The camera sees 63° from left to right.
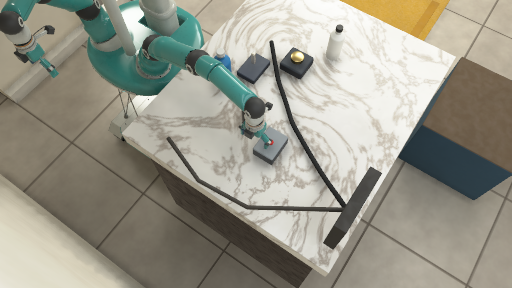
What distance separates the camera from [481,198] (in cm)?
246.9

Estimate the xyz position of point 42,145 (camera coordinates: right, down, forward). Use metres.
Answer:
(-1.352, 0.009, 2.625)

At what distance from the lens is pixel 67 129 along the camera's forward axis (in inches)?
105.33

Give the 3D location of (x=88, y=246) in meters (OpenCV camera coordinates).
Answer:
(-0.844, 0.516, 2.088)

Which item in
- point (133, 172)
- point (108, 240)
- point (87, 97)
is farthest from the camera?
point (87, 97)

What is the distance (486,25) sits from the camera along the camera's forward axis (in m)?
3.051

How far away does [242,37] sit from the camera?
1.860 meters

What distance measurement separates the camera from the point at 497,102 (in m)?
2.259

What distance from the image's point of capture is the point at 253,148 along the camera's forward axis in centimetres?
156.5

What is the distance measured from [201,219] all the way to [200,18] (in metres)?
1.579

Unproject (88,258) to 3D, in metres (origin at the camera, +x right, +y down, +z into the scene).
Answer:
(-0.597, 0.408, 1.477)

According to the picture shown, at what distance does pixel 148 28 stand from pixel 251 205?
1.059m

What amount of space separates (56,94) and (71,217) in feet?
2.918

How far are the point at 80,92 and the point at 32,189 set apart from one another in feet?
2.330

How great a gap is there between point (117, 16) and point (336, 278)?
171.0 centimetres

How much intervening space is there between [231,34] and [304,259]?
1027 millimetres

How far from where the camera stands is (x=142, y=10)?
190.7 cm

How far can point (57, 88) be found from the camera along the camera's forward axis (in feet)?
9.230

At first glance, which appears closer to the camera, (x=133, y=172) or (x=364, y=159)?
(x=364, y=159)

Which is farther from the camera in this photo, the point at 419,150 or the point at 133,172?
the point at 133,172

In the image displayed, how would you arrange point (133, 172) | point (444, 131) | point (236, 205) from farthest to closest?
point (133, 172)
point (444, 131)
point (236, 205)

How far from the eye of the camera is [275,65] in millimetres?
1769

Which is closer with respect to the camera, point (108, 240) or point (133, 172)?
point (108, 240)
